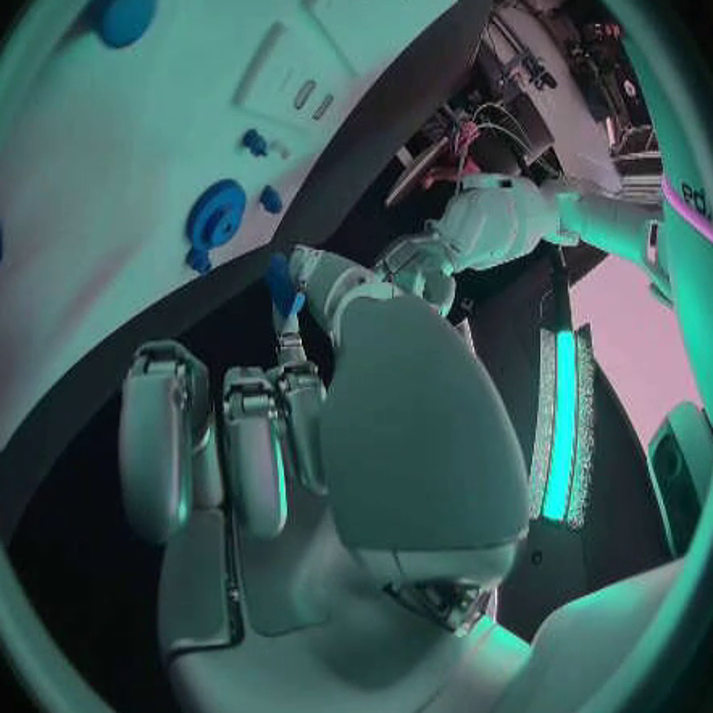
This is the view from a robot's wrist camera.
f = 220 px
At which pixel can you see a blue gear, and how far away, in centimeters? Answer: 213,213, 13.9 centimeters
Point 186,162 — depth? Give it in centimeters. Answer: 9.1 centimeters
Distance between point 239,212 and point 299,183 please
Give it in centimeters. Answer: 12.8 centimeters
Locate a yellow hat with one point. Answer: There isn't a yellow hat in this view.
